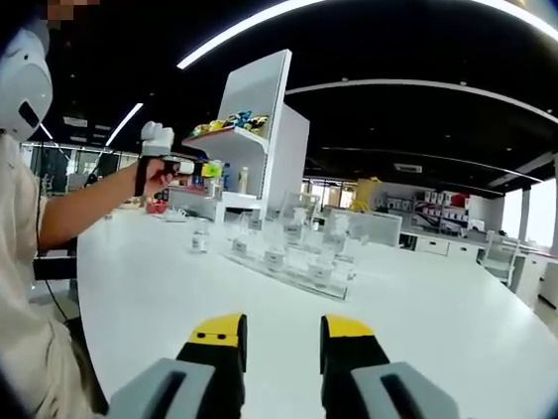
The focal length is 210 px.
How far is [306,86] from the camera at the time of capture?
2919 mm

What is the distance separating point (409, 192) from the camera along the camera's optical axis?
15.574 ft

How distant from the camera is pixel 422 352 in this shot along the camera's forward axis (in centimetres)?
18.2

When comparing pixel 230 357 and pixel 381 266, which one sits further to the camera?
pixel 381 266

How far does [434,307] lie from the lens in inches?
12.24

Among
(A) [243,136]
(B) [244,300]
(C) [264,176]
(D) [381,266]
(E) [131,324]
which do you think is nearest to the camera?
(E) [131,324]

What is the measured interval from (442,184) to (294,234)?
5628 mm

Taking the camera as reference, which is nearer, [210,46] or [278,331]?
[278,331]

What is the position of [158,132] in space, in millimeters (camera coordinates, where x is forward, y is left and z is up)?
(361, 251, 160)

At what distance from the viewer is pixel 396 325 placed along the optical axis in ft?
0.867

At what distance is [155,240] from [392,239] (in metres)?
1.148

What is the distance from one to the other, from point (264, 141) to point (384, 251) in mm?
954

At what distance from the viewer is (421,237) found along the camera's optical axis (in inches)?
76.36

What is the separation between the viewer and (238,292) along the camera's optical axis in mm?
353

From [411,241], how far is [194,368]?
259.8cm

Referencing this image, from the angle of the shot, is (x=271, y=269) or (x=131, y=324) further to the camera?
(x=271, y=269)

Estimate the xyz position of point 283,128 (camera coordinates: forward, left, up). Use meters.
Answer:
(3.268, -0.075, 1.332)

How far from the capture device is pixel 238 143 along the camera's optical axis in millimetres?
1284

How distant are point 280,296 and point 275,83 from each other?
142.6cm

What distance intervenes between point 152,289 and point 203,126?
58.61 inches

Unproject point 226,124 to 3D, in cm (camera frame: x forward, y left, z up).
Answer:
(115.6, 31.7, 50.9)

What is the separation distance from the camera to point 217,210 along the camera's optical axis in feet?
3.564

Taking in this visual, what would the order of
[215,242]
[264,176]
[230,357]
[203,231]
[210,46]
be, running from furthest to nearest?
[210,46] → [264,176] → [215,242] → [203,231] → [230,357]
